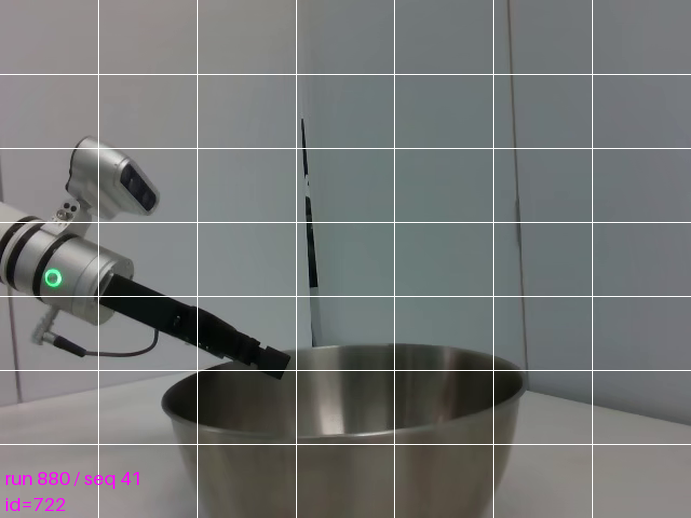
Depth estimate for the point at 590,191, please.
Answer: Looking through the camera, the point at 590,191 is about 62.7 cm away.
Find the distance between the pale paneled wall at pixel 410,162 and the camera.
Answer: In this image, the depth of the pale paneled wall at pixel 410,162 is roughly 82.1 cm.
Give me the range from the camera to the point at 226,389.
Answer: The image puts the point at 226,389 at a depth of 47.3 cm.
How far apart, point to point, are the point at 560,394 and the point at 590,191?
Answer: The straight-line distance between the point at 560,394 and the point at 590,191 is 21.5 cm.
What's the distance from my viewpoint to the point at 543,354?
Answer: The camera depth at the point at 543,354 is 70.0 cm.
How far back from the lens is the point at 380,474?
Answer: Looking through the camera, the point at 380,474 is about 31.4 cm away.
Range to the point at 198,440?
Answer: The image puts the point at 198,440 at a depth of 33.5 cm.
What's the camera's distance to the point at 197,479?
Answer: The depth of the point at 197,479 is 35.1 cm.
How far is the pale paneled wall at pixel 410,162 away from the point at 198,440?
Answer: The distance from the pale paneled wall at pixel 410,162 to the point at 198,440 is 55.3 cm.
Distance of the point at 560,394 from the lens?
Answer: The image puts the point at 560,394 at a depth of 68.8 cm.
